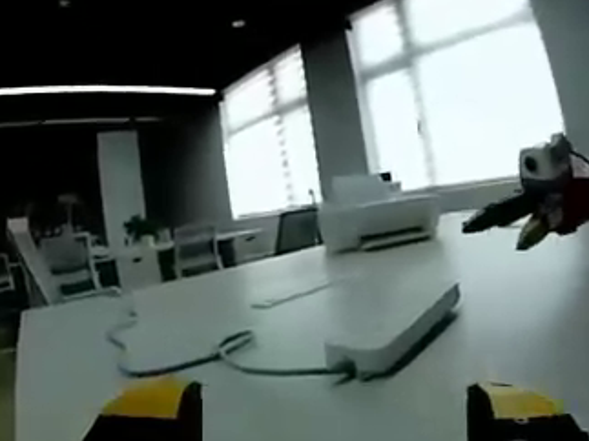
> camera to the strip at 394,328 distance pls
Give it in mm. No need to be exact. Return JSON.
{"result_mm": 368}
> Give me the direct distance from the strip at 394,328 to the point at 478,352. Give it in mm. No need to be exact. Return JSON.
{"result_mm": 90}
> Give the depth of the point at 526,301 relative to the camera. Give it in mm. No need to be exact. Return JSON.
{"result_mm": 429}
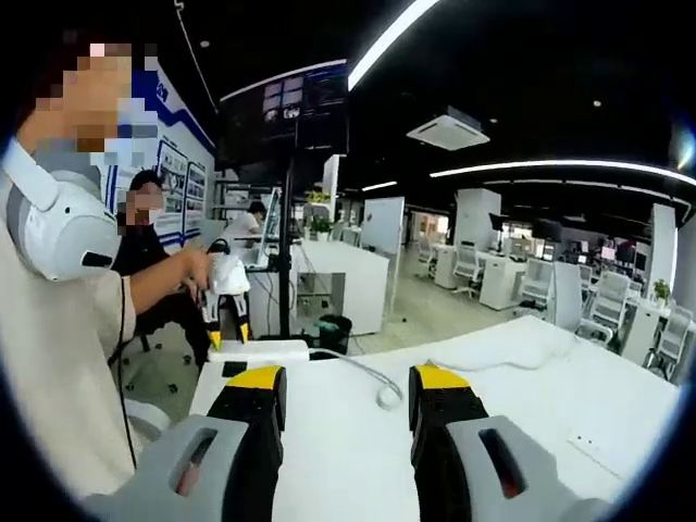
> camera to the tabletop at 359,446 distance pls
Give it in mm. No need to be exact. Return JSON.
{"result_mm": 248}
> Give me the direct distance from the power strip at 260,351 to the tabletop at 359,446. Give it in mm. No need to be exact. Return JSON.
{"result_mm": 289}
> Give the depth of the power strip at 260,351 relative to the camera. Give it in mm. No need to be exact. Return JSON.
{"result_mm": 442}
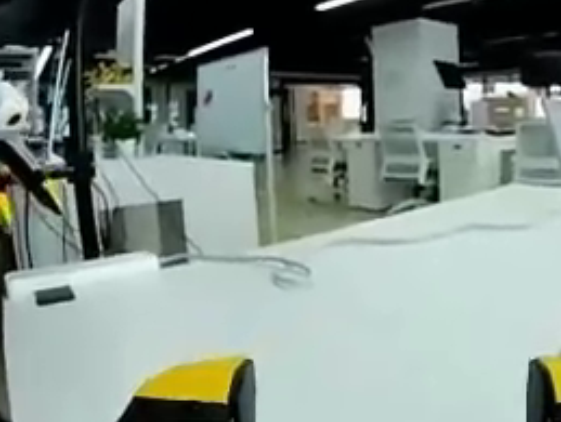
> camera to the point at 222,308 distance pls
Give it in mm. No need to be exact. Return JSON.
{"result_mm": 477}
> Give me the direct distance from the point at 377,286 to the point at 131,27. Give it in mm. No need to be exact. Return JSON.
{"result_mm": 3486}
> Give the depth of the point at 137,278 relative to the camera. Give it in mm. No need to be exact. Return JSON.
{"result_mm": 580}
